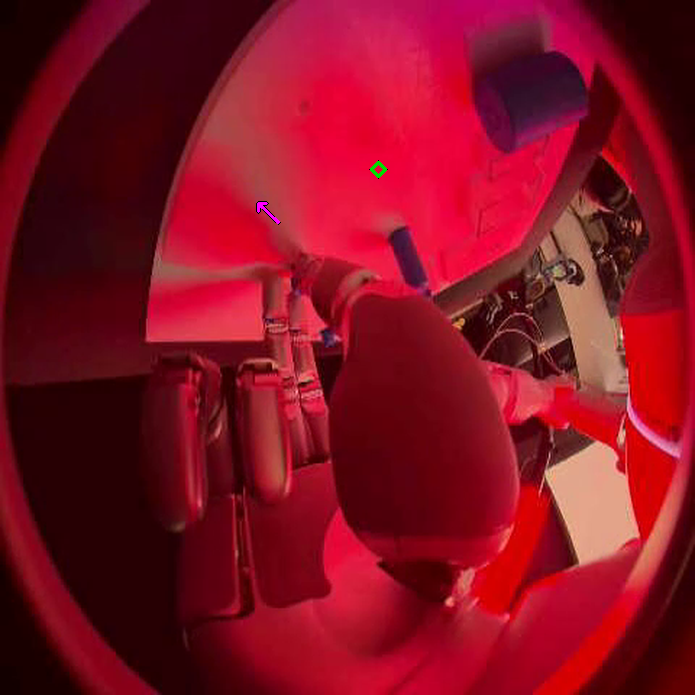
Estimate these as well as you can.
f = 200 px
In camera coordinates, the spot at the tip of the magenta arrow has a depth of 0.08 meters.
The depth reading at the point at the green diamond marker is 0.08 meters.
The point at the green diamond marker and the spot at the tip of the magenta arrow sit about 0.06 meters from each other.
